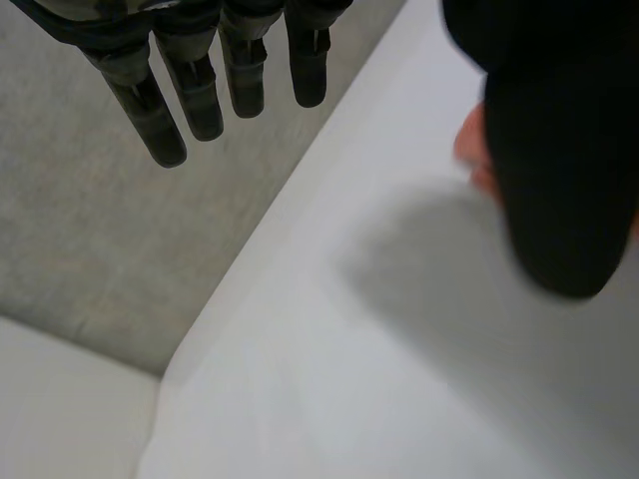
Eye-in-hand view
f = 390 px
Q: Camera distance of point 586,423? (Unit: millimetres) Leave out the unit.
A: 112
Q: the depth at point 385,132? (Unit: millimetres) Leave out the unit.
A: 357
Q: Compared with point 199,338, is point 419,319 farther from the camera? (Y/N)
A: N
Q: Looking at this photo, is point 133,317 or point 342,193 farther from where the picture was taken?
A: point 133,317
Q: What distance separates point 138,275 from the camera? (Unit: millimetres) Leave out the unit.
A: 563
